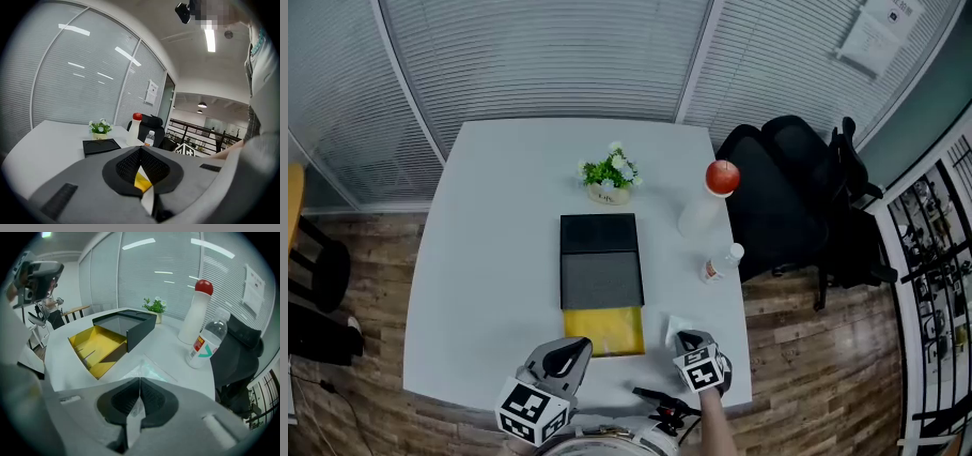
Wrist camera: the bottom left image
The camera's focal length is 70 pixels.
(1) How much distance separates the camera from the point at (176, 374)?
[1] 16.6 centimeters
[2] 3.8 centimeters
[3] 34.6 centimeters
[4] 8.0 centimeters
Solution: [1]
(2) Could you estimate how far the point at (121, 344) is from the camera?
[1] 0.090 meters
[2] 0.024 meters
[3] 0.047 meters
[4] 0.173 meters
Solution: [4]
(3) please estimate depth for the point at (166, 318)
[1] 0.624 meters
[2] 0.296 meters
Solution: [1]
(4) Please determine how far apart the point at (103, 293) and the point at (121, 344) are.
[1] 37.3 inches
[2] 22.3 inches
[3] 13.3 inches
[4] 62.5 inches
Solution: [4]
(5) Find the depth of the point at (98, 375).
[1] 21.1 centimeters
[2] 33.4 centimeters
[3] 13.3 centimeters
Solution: [3]
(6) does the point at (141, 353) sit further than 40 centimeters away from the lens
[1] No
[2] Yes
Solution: [1]
